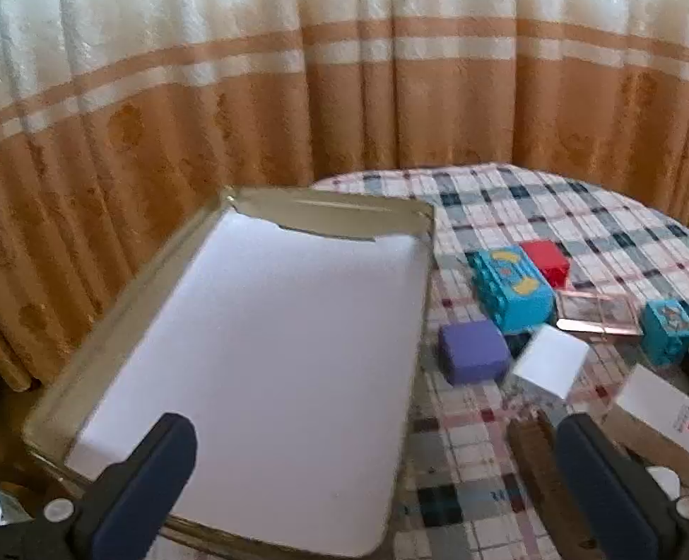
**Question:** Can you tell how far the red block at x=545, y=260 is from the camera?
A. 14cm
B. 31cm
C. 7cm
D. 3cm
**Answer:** B. 31cm

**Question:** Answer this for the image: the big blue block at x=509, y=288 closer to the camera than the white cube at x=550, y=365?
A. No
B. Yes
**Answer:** A. No

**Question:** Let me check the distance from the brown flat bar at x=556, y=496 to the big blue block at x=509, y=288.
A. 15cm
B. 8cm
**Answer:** A. 15cm

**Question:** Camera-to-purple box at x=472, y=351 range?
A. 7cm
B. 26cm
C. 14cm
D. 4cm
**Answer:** B. 26cm

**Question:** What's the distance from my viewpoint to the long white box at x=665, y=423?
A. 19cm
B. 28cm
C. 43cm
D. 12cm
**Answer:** A. 19cm

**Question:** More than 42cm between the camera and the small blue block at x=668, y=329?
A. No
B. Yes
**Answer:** A. No

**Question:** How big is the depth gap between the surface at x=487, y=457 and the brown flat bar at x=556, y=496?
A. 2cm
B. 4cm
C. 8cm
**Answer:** B. 4cm

